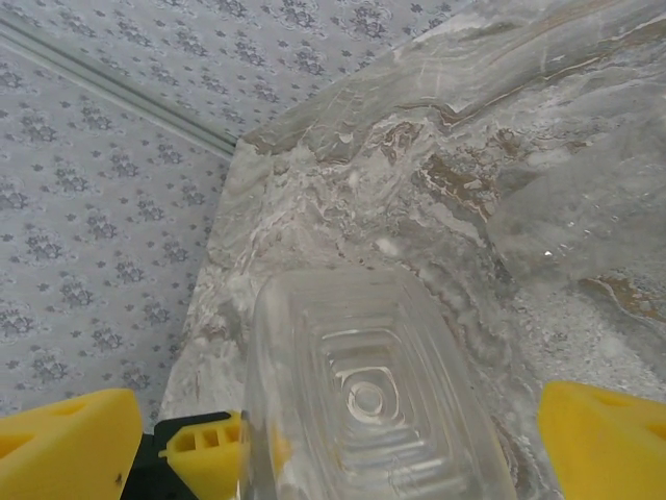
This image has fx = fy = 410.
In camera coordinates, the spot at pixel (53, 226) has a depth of 62.8 centimeters.
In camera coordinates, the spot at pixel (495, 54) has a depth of 36.2 centimeters.
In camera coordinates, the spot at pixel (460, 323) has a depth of 30.4 centimeters.
